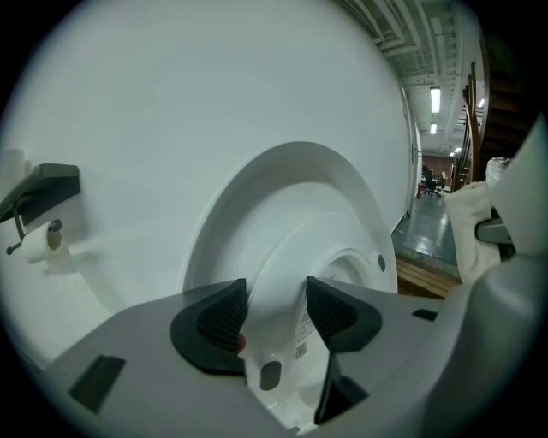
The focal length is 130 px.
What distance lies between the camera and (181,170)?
0.324 feet

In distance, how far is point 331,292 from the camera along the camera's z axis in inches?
2.40

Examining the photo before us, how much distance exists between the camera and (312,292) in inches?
3.23

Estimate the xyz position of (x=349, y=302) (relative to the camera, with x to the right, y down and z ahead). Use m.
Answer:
(0.034, 0.038, 0.047)

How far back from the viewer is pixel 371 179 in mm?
241

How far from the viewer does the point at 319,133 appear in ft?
0.585

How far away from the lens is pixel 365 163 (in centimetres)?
23.5

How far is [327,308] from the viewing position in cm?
6.2

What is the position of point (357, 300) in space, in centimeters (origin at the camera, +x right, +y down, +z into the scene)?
(3.7, 3.7, 4.6)

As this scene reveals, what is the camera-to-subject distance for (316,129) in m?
0.176

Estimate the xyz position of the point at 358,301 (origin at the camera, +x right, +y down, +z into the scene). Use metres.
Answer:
(0.037, 0.037, 0.045)

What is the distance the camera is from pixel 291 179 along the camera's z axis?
12.1 centimetres
